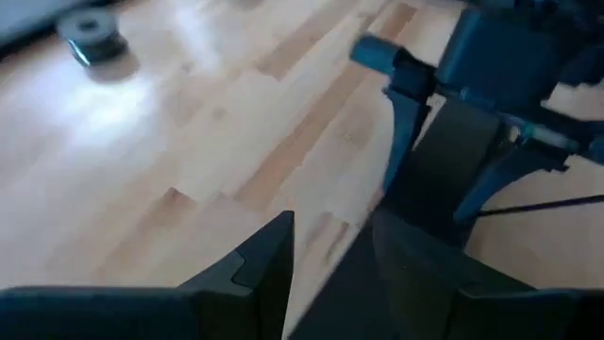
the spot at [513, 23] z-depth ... 6.1 in
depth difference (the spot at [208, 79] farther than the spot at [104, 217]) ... 4.2 in
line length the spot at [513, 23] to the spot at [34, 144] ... 16.6 in
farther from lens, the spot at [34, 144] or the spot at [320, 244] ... the spot at [34, 144]
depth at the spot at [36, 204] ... 10.8 in
